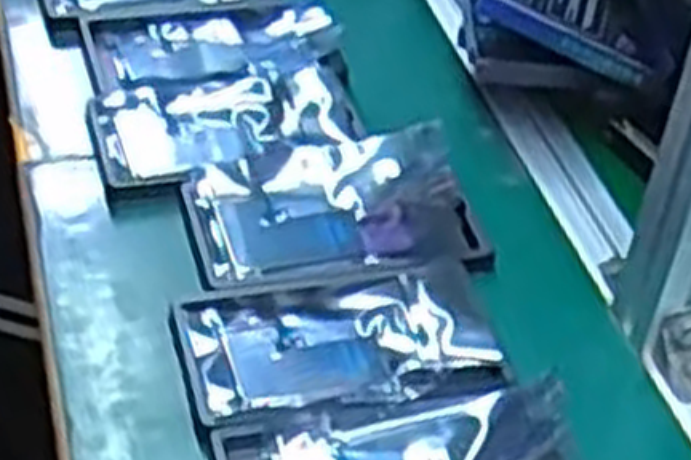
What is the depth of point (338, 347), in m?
0.64
